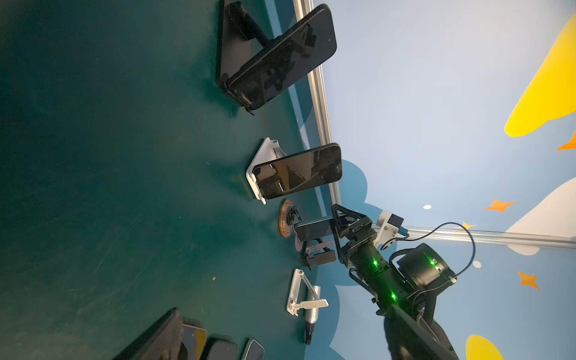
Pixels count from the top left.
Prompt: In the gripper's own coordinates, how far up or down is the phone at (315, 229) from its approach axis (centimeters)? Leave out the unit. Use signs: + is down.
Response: 17.7

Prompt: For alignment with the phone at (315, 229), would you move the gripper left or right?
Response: right

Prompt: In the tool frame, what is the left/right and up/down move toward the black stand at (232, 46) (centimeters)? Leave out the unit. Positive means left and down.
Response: [6.9, -14.1]

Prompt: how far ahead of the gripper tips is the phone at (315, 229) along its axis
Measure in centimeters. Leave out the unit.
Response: 32.1

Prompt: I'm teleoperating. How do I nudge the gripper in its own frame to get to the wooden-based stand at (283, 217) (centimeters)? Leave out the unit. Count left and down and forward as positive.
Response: [-0.5, 16.4, 34.6]

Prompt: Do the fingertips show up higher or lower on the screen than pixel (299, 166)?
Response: Lower

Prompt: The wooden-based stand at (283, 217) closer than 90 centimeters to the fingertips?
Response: Yes

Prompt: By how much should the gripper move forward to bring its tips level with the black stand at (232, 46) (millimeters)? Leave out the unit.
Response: 289

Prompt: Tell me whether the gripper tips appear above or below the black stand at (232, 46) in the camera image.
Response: Below

